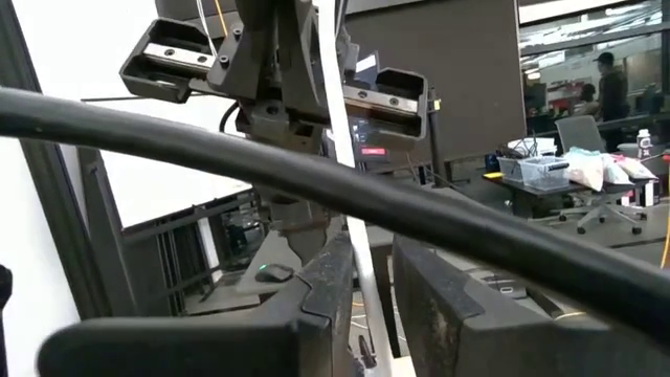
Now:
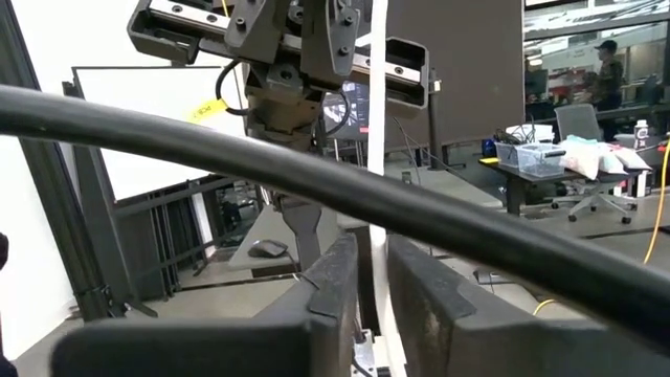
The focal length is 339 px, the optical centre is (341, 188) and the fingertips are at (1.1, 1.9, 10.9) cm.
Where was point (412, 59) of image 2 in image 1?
[409, 89]
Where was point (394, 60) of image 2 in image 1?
[388, 90]
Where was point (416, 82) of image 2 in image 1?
[413, 112]
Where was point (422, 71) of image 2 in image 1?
[420, 101]
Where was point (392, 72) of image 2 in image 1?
[385, 103]
